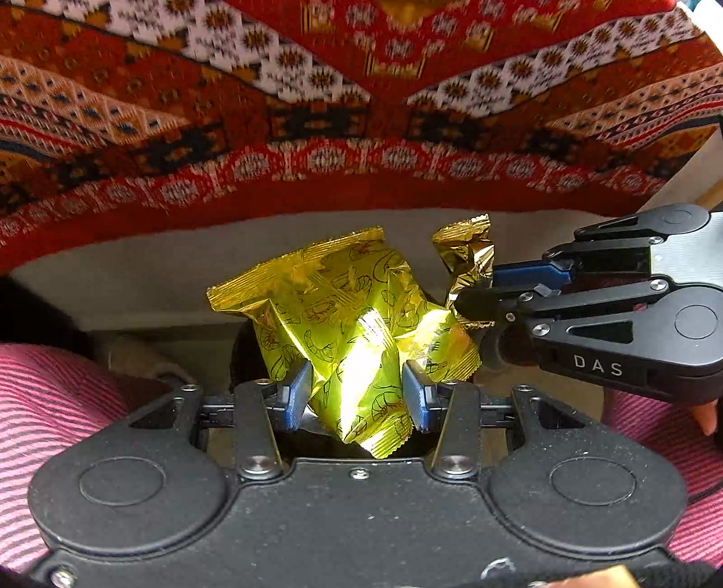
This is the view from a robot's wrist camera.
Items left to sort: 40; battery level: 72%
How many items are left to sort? There are 40 items left to sort.
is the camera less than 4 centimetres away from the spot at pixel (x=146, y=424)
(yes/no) no
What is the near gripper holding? It is holding shiny yellow foil packets.
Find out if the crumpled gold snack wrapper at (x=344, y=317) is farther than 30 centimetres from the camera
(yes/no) no
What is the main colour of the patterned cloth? Mostly red
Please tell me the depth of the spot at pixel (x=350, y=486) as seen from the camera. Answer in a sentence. The spot at pixel (x=350, y=486) appears at a camera distance of 5.7 centimetres.
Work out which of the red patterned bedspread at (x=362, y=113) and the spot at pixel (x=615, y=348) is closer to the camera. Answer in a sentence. Of the red patterned bedspread at (x=362, y=113) and the spot at pixel (x=615, y=348), the one in front from the camera's view is the spot at pixel (x=615, y=348).
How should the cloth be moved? Gently, without snagging it
